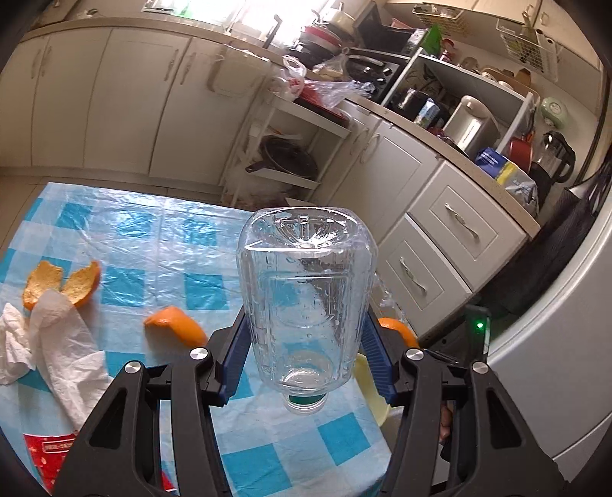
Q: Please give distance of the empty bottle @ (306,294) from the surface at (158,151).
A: 1092 mm
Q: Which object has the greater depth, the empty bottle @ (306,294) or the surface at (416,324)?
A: the surface at (416,324)
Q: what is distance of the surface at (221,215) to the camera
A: 406 mm
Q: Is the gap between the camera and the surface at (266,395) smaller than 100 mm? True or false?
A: false
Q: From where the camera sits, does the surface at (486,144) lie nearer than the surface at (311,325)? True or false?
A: false
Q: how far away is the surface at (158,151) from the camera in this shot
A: 842 mm
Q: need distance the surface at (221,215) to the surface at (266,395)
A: 309 mm
